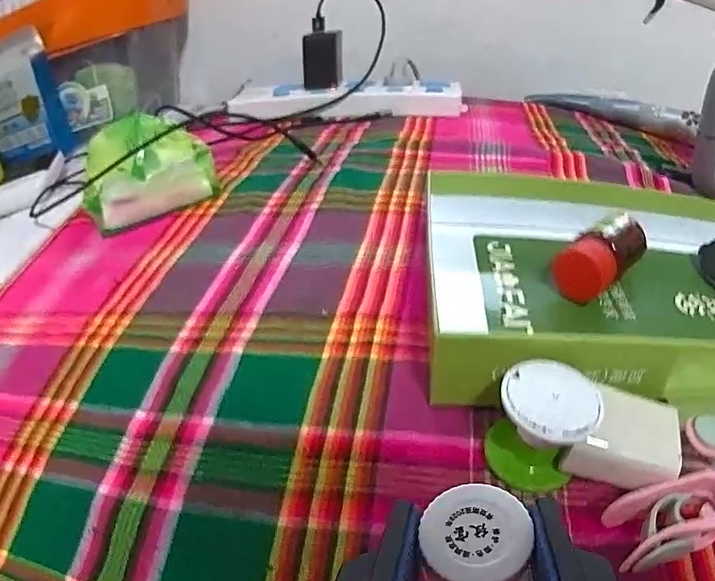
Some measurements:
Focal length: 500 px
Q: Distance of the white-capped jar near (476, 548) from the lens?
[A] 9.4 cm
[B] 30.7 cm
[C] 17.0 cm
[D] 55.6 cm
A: [A]
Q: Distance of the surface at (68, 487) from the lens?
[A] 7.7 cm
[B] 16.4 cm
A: [B]
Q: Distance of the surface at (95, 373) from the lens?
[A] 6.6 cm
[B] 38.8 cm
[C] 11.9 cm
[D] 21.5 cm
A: [D]
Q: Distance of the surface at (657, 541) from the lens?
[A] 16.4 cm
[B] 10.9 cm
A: [B]
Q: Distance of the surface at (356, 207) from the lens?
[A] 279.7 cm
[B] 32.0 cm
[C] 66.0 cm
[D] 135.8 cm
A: [B]
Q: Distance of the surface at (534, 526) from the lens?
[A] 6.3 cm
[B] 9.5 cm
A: [B]
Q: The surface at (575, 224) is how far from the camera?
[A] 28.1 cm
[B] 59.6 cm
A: [A]
